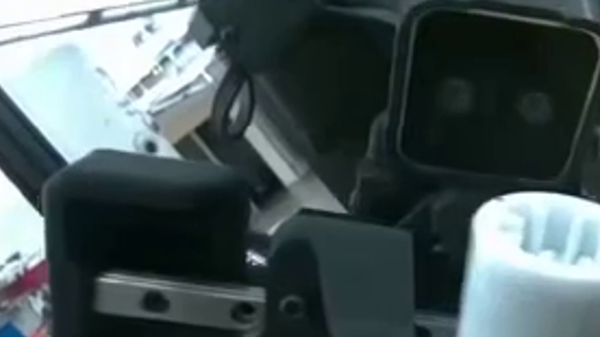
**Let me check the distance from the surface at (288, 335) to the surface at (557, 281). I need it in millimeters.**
95 mm

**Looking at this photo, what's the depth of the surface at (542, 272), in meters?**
0.063 m

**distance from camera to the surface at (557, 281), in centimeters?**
6.3 cm

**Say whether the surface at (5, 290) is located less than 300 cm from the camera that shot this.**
No

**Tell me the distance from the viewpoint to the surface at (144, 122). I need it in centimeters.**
430.7 cm

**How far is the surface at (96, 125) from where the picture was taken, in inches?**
166.2 in

